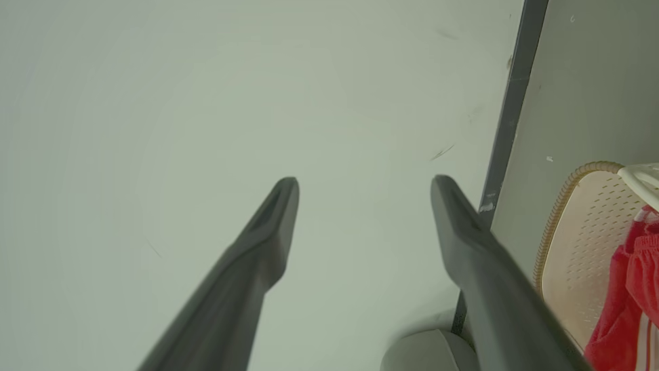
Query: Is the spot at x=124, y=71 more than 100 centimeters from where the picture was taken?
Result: No.
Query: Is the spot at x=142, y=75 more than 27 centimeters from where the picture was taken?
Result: Yes.
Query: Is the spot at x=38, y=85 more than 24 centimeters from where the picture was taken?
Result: Yes.
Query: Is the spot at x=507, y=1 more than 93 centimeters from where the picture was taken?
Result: No.
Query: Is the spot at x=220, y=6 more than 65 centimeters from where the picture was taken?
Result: No.
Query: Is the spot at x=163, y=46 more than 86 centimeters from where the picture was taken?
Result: No.
